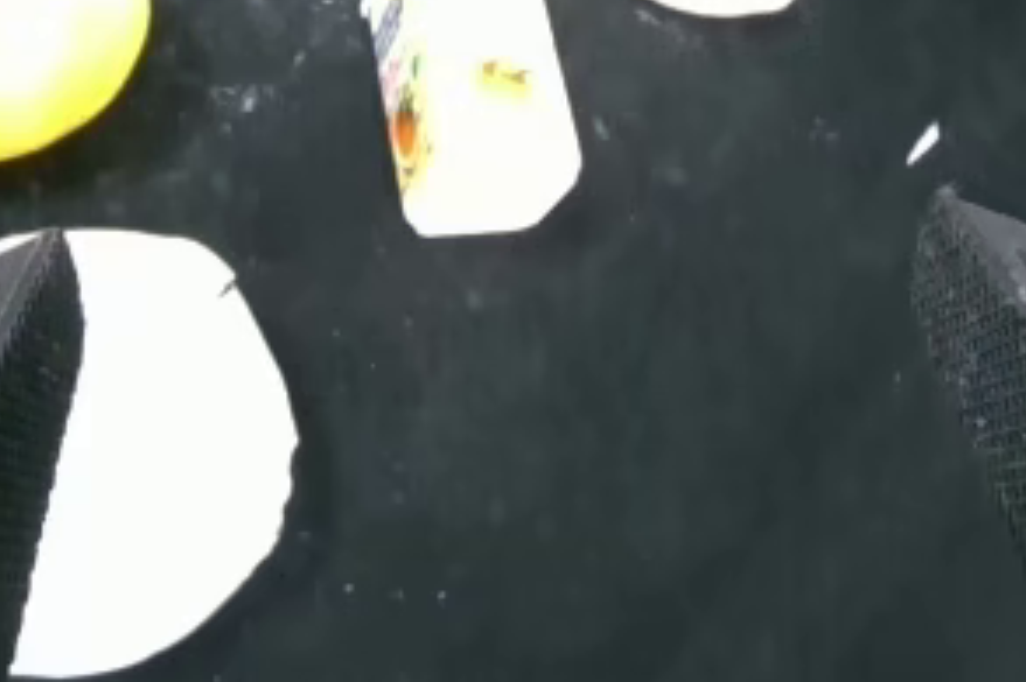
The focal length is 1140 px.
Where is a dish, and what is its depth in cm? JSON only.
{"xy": [166, 452], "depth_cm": 26.5}
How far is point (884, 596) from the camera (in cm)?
32.6
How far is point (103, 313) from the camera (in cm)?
27.2
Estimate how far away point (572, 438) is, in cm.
31.9
